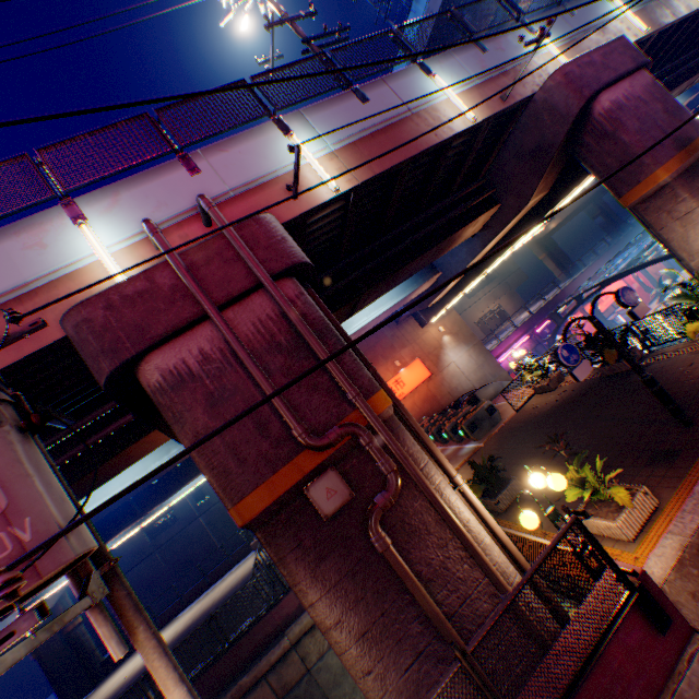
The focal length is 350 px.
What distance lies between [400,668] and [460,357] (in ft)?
75.3

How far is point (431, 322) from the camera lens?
26.3 meters

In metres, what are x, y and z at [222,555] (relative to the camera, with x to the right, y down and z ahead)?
(-14.80, 23.95, 40.66)

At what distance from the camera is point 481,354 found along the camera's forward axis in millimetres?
26875

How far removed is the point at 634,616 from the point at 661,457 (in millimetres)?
4471

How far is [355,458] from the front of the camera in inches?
235

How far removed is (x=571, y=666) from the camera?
4324 mm

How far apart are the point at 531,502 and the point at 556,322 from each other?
24.9 meters

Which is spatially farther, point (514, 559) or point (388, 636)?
point (514, 559)

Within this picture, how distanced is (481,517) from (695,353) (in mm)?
9105

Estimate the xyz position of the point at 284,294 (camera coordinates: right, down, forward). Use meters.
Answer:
(-1.22, -1.03, 6.55)

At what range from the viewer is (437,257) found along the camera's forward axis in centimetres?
1485

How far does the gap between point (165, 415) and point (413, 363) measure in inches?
830

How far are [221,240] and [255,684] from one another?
14.5m

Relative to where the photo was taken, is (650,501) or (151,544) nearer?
(650,501)

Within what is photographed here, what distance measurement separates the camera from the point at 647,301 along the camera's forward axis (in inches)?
1473

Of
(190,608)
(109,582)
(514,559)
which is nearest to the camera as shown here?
(109,582)

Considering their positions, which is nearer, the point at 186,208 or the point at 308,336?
the point at 308,336

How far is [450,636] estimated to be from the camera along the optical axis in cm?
514

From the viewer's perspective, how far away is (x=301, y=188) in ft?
27.0

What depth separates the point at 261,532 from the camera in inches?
214

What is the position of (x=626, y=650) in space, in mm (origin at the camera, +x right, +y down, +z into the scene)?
(3515, 3820, 4438)

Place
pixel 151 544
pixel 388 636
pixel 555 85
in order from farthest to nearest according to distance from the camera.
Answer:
pixel 151 544 > pixel 555 85 > pixel 388 636
